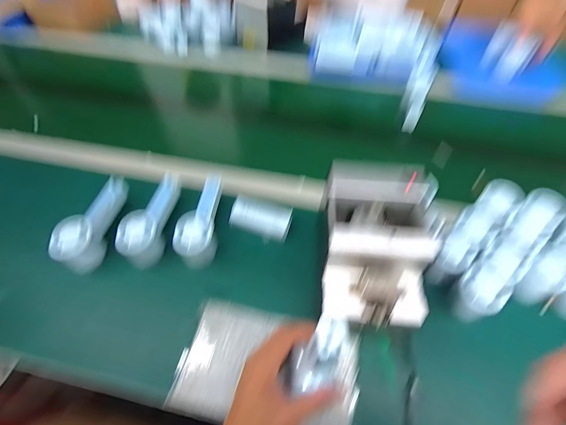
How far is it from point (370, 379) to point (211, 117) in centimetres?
167.7

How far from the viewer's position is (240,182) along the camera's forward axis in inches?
21.91

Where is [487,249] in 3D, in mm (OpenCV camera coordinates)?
(299, 54, 433)

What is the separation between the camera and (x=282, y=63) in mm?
942

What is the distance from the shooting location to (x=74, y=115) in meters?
1.095

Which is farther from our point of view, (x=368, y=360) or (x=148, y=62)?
(x=148, y=62)

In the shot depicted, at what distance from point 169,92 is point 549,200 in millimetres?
1508

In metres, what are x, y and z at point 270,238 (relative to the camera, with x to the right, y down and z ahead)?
(-0.021, 0.045, 0.518)

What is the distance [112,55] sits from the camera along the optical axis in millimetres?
1110

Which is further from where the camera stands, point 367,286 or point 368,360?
point 368,360

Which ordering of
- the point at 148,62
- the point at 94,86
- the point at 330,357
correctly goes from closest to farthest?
the point at 330,357, the point at 94,86, the point at 148,62

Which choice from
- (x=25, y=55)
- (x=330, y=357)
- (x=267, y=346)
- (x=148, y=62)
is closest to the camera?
(x=330, y=357)

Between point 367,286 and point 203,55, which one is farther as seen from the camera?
point 203,55

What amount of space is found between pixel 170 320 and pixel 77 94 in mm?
955

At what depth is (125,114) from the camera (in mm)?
1320

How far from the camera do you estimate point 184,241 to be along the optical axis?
0.449 meters

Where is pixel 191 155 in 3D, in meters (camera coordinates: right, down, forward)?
(-0.575, -0.359, 1.849)

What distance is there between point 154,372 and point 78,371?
0.133 m

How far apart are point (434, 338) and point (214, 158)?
1.776 meters

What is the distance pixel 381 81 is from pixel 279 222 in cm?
56.1

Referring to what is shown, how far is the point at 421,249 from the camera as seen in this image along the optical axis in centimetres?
34.0

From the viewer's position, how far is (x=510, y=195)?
47.6cm

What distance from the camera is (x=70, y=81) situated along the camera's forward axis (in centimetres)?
102.8
